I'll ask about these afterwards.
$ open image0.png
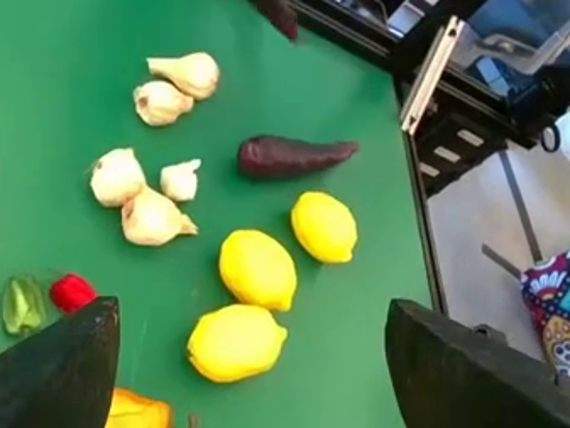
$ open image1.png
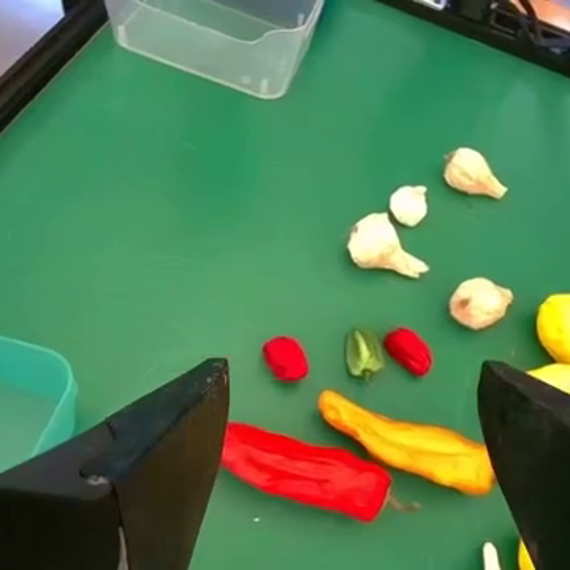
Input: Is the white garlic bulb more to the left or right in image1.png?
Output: right
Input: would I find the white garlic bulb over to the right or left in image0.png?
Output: left
